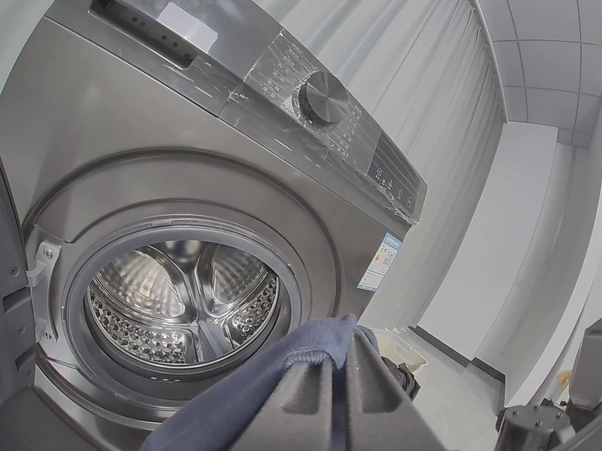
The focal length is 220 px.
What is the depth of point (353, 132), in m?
0.28
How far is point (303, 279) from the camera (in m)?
0.32
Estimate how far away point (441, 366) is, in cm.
160.9
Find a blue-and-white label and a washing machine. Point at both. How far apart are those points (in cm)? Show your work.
Blue-and-white label: pixel (386, 252), depth ≈ 40.2 cm
Washing machine: pixel (206, 195), depth ≈ 20.8 cm
Offset across the image ≈ 24.5 cm
Depth offset = 40.2 − 20.8 = 19.4 cm
Total distance = √(offset across the image² + depth offset²) = √(24.5² + 19.4²) = 31.3 cm
